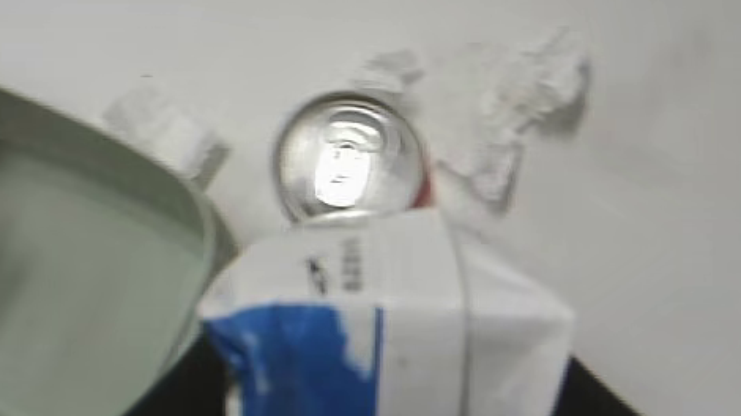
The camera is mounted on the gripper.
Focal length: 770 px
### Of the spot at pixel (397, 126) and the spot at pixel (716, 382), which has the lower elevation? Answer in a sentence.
The one that's lower is the spot at pixel (716, 382).

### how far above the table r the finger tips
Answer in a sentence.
To bring its tips level with the table, the hand must descend 269 mm.

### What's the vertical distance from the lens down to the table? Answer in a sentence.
The lens's height over the table is 391 mm.

